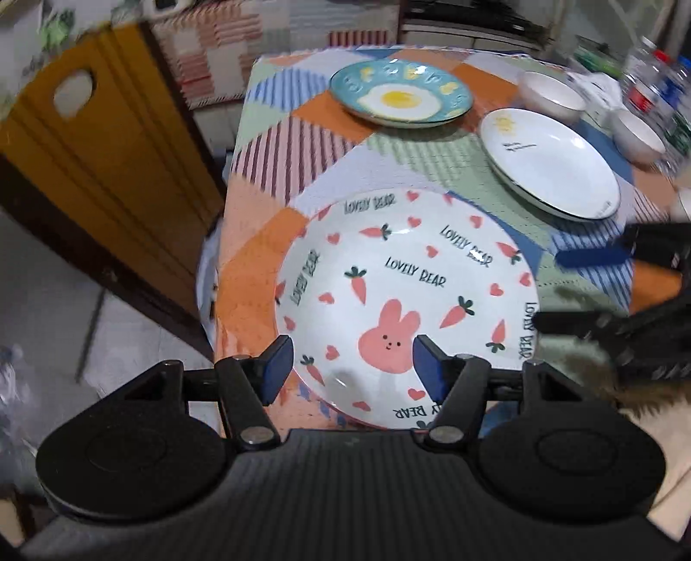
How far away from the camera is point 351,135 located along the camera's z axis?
1.237ft

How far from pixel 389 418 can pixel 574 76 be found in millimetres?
698

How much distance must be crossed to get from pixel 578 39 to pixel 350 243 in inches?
30.27

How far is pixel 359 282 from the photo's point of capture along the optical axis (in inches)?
10.20

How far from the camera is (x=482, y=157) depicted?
357 mm

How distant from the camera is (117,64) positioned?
0.326 metres

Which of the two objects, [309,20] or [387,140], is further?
[309,20]

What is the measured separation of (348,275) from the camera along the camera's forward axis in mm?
262

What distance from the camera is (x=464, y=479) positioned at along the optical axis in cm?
4.6

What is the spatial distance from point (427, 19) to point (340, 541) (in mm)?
1585

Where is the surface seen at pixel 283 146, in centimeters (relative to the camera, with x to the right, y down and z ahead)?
(-8.1, -14.7, 36.8)

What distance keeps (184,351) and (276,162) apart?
2.968ft

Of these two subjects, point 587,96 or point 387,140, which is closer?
point 387,140

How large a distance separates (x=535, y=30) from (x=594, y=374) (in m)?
1.676

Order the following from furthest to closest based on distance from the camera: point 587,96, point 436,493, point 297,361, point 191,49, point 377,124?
point 191,49
point 587,96
point 377,124
point 297,361
point 436,493

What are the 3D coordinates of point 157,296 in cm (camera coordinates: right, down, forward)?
(-28.5, 4.4, 41.4)

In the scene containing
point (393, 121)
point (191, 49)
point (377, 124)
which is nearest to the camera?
point (393, 121)

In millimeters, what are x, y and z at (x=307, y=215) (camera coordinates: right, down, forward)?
(-41, -50, 308)

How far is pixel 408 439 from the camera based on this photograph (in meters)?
0.059

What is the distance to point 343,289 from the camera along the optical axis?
0.840ft

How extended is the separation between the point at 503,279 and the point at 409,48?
1.827ft

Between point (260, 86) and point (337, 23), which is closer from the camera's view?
point (260, 86)

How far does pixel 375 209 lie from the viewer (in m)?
0.281
